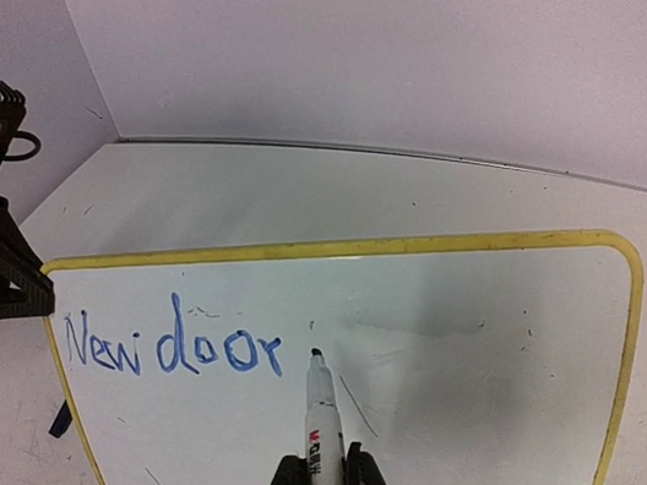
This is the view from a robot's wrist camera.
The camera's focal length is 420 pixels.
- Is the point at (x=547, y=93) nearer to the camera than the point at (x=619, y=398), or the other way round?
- Pretty sure it's the point at (x=619, y=398).
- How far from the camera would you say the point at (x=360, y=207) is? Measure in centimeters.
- Estimated at 49.7 cm.
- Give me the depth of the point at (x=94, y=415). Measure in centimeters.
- About 20.9 cm.
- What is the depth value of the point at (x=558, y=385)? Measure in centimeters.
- I'd say 15.1 cm.
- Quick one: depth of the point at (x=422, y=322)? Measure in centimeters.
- Somewhere near 15.8 cm.
